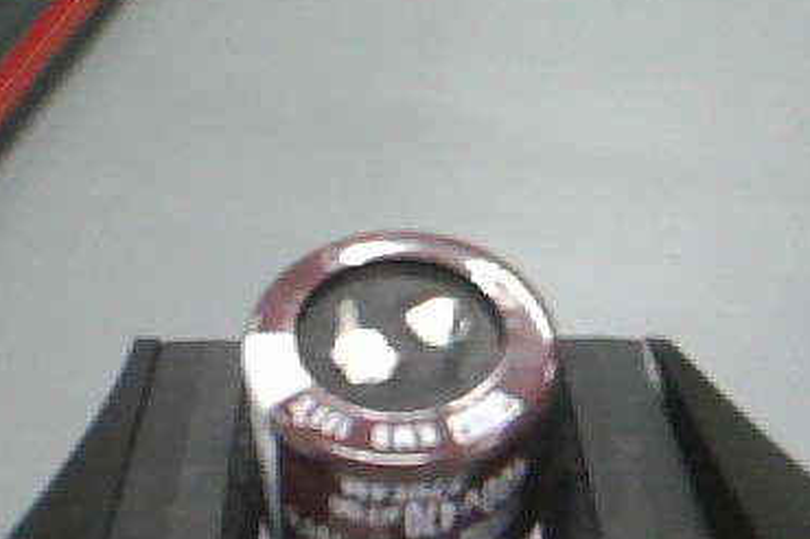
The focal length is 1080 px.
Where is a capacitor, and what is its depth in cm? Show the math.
Location: (397, 356)
Edges: (261, 459), (539, 459)
Size in the image = 539 - 261 = 278 px
Physical size ≈ 2.9 cm
Depth = focal length * physical size / size in the image = 1080 * 2.9 / 278 = 11.3 cm
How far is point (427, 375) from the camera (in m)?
0.113
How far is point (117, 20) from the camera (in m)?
1.925
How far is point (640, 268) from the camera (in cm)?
151.6
